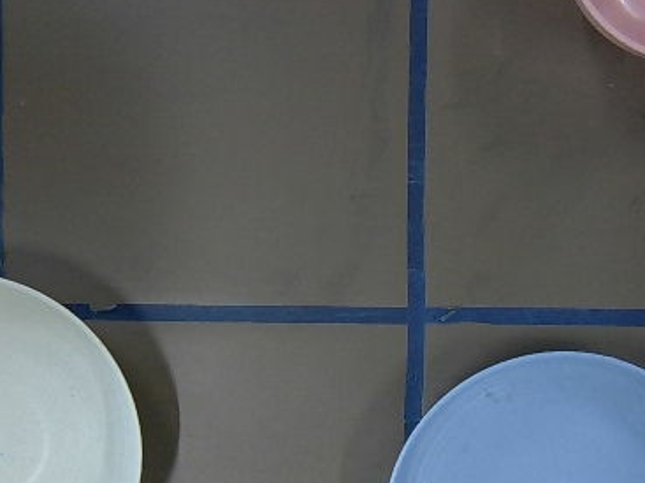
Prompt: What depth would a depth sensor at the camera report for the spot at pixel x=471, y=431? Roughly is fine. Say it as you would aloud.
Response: Forty-six centimetres

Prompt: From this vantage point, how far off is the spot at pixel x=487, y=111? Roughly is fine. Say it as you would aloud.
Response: Forty-seven centimetres

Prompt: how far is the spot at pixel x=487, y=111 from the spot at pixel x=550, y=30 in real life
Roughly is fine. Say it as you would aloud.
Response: Six centimetres

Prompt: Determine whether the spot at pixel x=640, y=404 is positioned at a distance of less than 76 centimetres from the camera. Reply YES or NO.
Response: YES

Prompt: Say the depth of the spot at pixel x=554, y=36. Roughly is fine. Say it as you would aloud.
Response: Forty-seven centimetres

